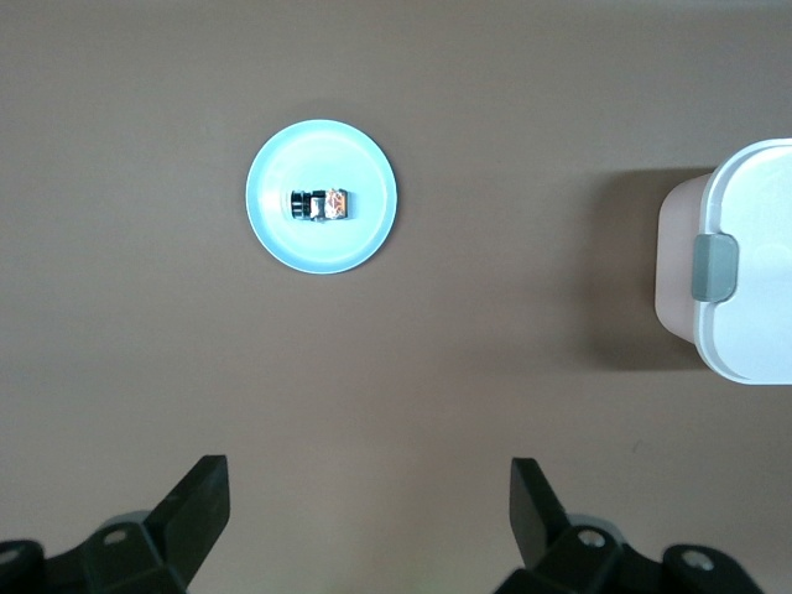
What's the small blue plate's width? approx. 18.9 cm
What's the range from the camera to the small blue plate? approx. 60.6 cm
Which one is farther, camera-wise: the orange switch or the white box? the orange switch
